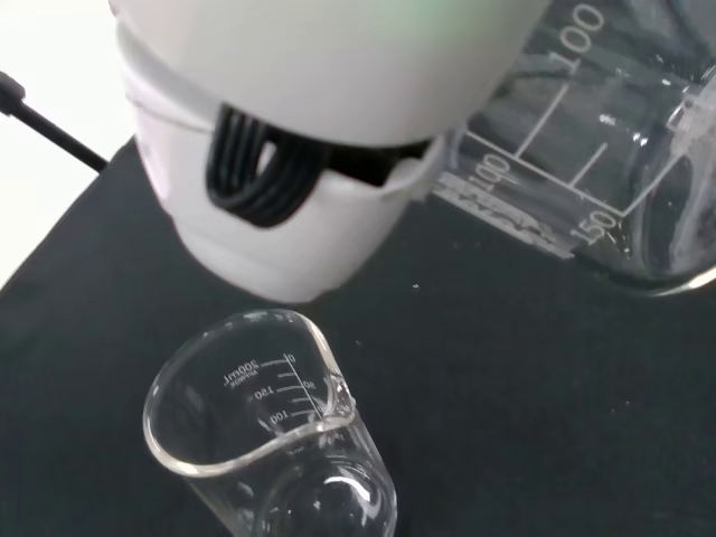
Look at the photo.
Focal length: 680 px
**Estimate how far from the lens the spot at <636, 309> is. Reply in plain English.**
About 32.6 cm.

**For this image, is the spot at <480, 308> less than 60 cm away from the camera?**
yes

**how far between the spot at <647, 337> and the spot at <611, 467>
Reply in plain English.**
6.9 cm

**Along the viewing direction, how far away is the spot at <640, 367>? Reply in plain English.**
The spot at <640, 367> sits about 30.3 cm away.

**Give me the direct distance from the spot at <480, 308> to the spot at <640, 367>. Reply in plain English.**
approx 8.3 cm

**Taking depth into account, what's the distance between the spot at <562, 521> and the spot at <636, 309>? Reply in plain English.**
Approximately 11.3 cm.

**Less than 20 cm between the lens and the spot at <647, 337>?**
no

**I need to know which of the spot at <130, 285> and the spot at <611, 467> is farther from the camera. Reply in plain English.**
That's the spot at <130, 285>.

